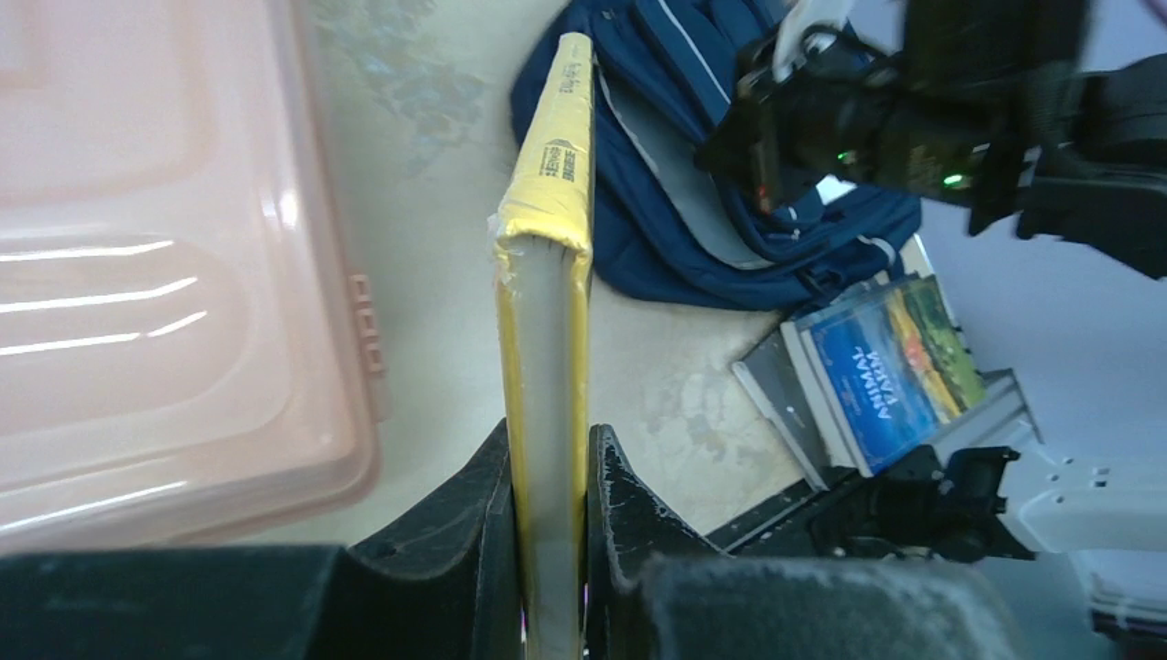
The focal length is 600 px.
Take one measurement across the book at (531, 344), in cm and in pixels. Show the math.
True size ≈ 1.2 cm
Edges: (501, 344), (586, 345)
Size in the image = √((586 - 501)² + (345 - 344)²) = 85 px
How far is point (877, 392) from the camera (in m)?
0.57
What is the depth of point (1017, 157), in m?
0.26
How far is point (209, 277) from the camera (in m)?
0.21
